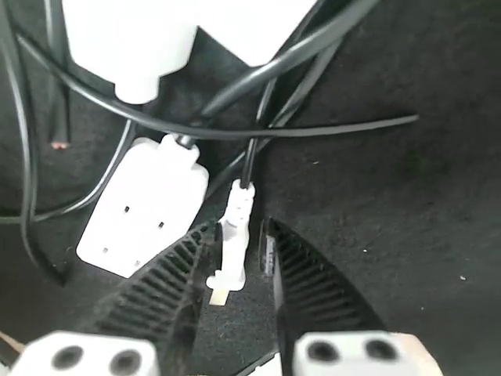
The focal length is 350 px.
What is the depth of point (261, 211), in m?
0.14
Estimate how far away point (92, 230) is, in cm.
12.2
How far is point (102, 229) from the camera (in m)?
0.12
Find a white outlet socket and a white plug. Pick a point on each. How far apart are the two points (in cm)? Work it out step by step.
White outlet socket: pixel (145, 204), depth ≈ 11.5 cm
White plug: pixel (236, 210), depth ≈ 11.8 cm
Offset across the image ≈ 2.9 cm
Depth offset = 11.8 - 11.5 = 0.3 cm
Straight-line distance = sqrt(offset across the image^2 + depth offset^2) = sqrt(2.9^2 + 0.3^2) = 2.9 cm
